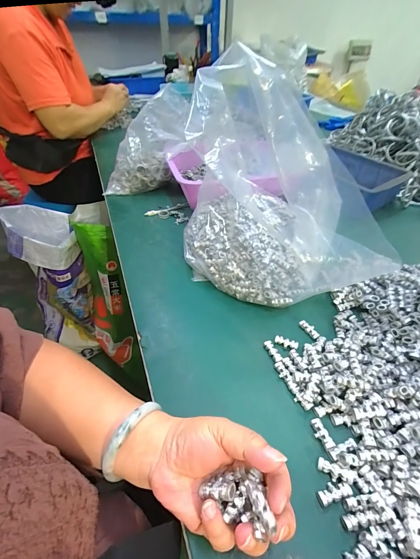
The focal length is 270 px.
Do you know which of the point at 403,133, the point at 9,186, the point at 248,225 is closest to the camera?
the point at 248,225

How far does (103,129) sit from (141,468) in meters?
1.05

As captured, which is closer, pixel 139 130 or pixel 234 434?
pixel 234 434

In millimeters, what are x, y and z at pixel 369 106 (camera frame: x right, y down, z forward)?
(523, -566, 896)

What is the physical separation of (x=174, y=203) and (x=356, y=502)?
55.4 cm

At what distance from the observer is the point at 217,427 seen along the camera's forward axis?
0.21 meters

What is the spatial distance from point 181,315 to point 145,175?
0.38 meters

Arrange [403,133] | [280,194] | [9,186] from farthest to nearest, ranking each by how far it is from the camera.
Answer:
[9,186], [403,133], [280,194]

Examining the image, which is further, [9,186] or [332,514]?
[9,186]

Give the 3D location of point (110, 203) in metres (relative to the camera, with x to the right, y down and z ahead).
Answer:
(-0.217, -0.165, 0.596)

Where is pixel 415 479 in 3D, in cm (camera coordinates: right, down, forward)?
(17.5, 17.1, 23.4)

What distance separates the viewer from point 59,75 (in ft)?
2.26

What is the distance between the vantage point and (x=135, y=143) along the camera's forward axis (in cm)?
61.0

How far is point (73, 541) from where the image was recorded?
0.17 m

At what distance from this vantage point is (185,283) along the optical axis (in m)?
0.43

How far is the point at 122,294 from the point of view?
787 millimetres

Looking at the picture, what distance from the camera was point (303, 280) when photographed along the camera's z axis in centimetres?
40.2

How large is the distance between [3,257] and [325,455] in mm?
1649

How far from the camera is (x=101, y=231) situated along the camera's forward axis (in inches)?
26.84

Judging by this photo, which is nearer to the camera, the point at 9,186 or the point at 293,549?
the point at 293,549

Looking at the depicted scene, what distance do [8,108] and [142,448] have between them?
1008 mm

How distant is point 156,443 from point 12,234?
2.431 feet

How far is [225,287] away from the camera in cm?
41.2
